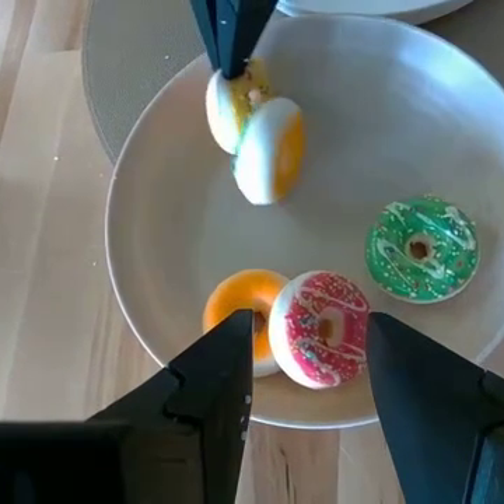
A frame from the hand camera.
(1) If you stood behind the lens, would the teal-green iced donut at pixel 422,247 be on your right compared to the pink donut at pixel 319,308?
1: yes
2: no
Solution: 1
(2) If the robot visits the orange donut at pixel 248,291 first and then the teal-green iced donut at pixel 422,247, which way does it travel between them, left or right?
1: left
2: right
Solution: 2
